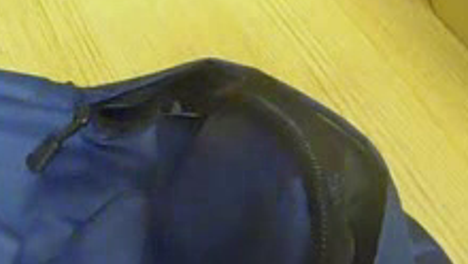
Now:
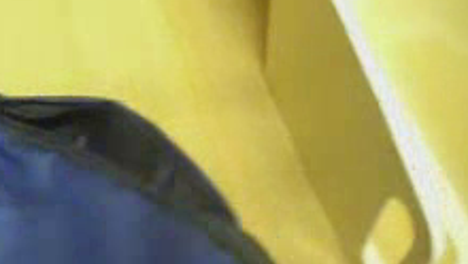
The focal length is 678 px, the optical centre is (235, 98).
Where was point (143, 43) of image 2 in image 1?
[295, 1]
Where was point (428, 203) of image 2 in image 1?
out of view
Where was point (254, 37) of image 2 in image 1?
out of view
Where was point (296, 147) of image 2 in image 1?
out of view
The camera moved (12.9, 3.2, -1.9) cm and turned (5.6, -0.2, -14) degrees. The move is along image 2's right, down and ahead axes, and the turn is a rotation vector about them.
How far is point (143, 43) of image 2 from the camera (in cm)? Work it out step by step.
Same point in image 1: (295, 1)
Lens distortion: too large to triangulate
Depth by eye: about 49.5 cm
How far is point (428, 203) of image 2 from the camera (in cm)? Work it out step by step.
Same point in image 1: out of view, so can't triangulate
Depth by eye: about 26.1 cm
